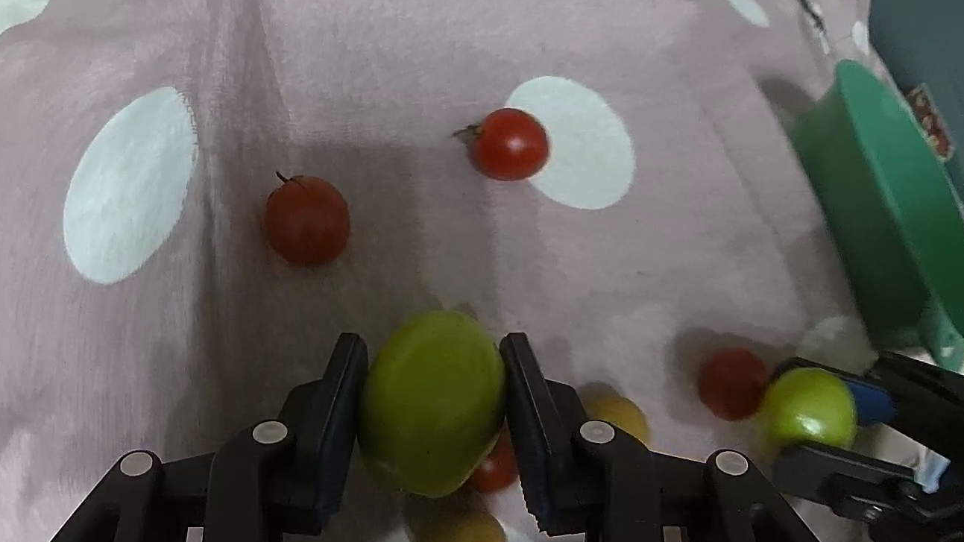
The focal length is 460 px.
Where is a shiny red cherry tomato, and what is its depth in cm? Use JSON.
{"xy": [511, 146], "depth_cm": 16.7}
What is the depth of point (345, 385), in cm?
9.5
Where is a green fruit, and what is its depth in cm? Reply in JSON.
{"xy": [432, 405], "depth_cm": 9.0}
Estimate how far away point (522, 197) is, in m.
0.181
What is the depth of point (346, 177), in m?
0.166
